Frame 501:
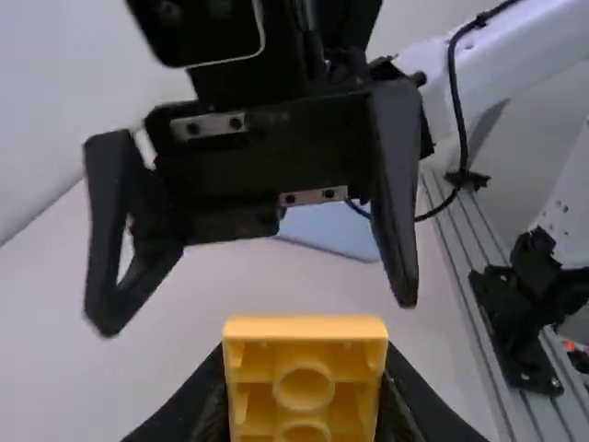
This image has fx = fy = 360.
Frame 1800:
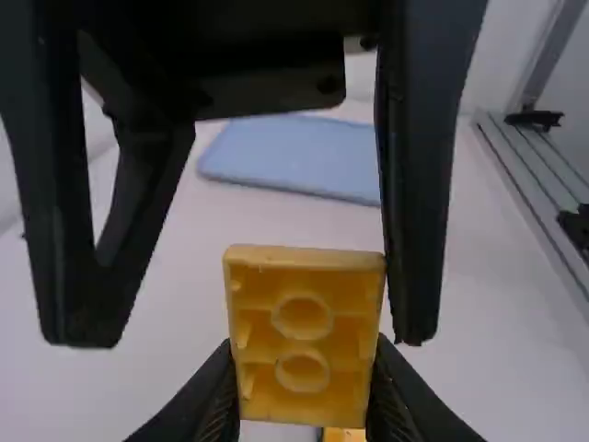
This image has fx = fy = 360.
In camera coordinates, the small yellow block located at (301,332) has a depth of 7 centimeters.
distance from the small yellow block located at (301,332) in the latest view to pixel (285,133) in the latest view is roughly 64 centimeters
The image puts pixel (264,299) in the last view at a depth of 7 centimeters.
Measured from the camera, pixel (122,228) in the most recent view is 8 centimeters away.
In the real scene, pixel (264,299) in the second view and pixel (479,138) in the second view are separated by 80 centimeters, point to point.
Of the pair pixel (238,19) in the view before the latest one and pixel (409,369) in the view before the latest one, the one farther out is pixel (238,19) in the view before the latest one.
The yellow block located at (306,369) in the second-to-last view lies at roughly 7 centimeters from the camera.
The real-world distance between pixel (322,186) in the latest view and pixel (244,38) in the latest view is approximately 45 centimeters.
